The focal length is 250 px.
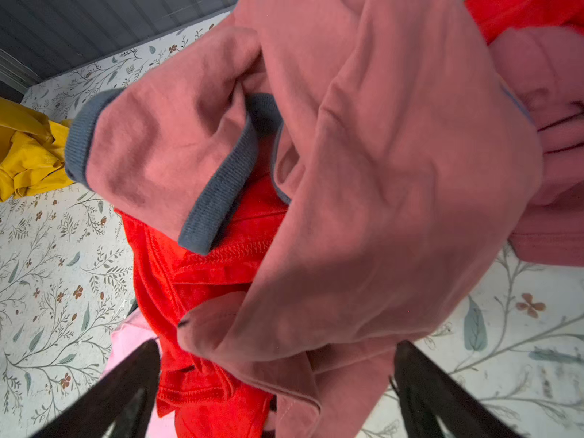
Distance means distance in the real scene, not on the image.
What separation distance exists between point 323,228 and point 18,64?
0.925m

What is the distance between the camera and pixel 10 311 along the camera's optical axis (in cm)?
34.7

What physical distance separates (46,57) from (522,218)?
0.918 metres

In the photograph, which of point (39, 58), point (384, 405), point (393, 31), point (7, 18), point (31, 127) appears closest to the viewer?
point (393, 31)

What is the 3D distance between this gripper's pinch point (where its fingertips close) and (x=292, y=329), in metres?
0.015

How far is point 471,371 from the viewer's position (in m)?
0.172

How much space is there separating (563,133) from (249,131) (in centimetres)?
18.1

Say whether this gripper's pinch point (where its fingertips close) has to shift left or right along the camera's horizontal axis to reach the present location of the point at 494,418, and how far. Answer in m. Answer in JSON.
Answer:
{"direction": "right", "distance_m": 0.057}

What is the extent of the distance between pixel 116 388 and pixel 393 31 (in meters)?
0.159

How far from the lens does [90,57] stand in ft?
1.791

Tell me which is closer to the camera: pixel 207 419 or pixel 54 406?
pixel 207 419

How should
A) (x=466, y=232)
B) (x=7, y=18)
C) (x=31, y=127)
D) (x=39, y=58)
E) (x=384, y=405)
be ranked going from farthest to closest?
1. (x=39, y=58)
2. (x=7, y=18)
3. (x=31, y=127)
4. (x=384, y=405)
5. (x=466, y=232)

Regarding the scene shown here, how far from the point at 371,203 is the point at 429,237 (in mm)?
40

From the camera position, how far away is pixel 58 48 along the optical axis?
52.9 cm

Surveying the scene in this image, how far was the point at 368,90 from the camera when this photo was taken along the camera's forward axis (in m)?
0.116

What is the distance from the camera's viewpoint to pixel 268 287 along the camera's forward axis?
0.096 m

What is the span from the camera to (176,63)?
114 mm

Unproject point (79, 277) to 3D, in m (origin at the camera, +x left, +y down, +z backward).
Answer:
(0.291, 0.075, -0.320)

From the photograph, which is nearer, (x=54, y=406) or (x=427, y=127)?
(x=427, y=127)

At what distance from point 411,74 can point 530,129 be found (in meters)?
0.072

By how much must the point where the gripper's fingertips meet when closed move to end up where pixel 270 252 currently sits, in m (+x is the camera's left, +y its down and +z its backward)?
(0.002, -0.037, 0.000)

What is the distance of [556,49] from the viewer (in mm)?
135

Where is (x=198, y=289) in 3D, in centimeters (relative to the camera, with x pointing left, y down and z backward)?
(5.5, 3.9, -14.2)

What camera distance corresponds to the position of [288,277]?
9.8 centimetres

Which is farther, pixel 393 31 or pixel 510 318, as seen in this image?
pixel 510 318

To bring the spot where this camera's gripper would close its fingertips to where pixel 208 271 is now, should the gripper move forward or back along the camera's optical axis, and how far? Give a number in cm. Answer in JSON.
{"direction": "forward", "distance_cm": 4.4}

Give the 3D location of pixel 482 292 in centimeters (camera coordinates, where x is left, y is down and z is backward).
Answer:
(-13.4, 4.8, -18.2)
